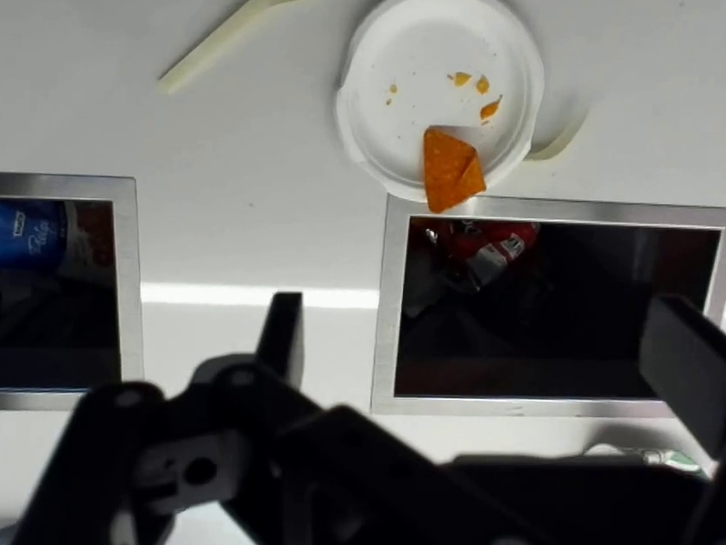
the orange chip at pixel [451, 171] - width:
4.1 centimeters
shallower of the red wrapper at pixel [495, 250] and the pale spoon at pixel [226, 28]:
The pale spoon
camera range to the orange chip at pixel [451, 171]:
45.7 centimeters
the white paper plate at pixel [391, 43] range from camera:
44.2 centimeters
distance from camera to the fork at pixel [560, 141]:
46.7 centimeters
